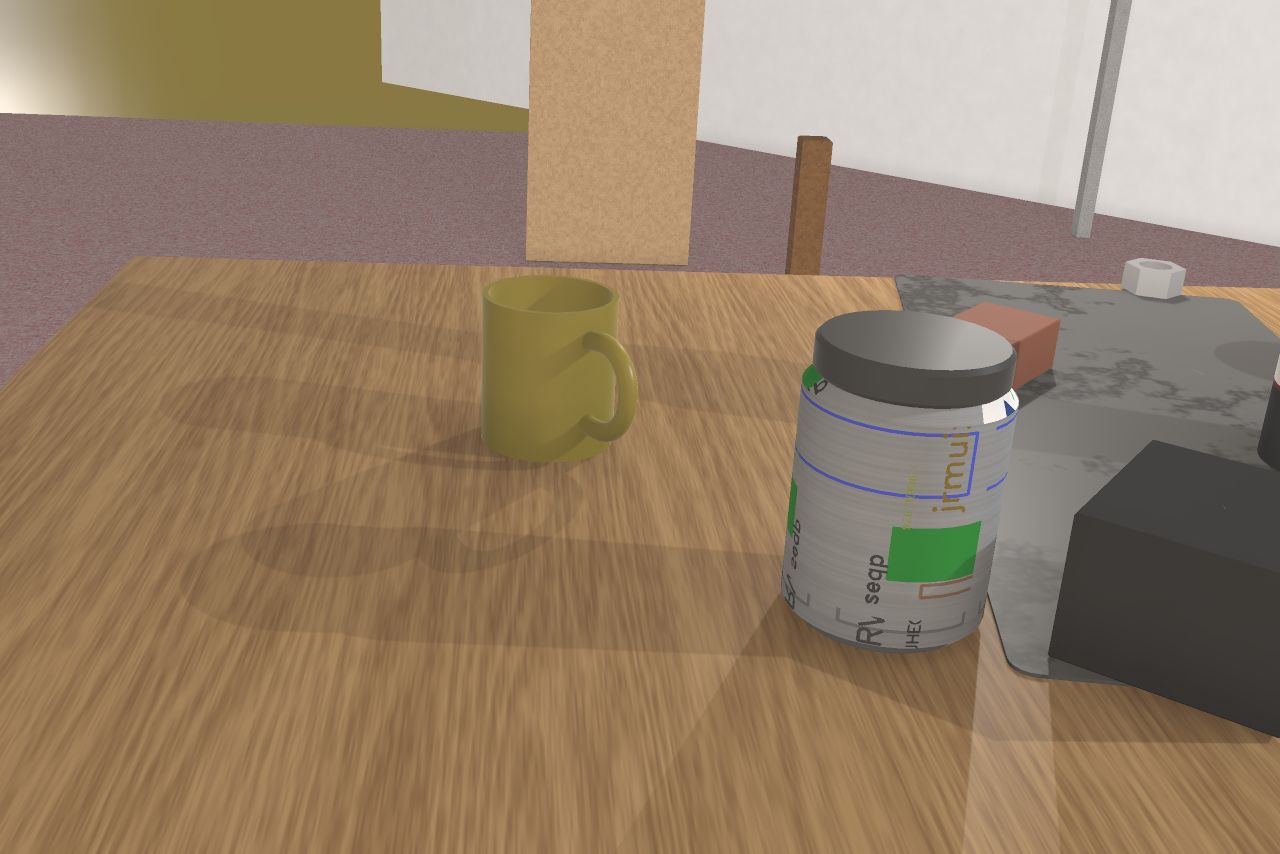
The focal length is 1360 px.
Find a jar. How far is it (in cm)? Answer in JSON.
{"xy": [898, 479], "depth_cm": 49.8}
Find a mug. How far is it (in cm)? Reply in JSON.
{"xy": [553, 369], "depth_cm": 66.8}
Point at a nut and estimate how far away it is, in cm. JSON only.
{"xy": [1153, 278], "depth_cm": 102.7}
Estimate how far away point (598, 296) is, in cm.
71.2
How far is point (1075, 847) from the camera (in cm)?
42.8
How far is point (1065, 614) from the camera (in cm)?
52.2
